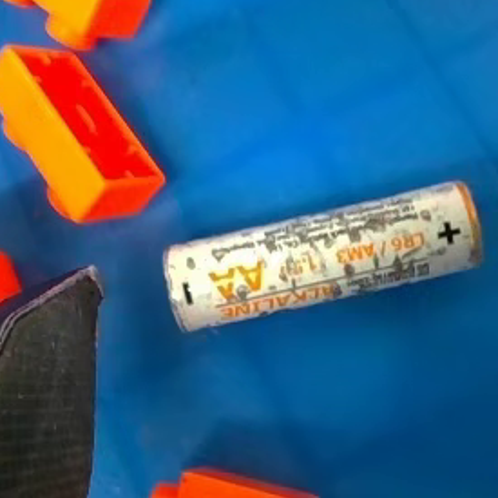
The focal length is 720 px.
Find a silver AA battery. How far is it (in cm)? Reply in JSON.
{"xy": [323, 256], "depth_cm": 10.7}
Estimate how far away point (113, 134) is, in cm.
11.9
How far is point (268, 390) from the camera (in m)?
0.114
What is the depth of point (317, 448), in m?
0.111
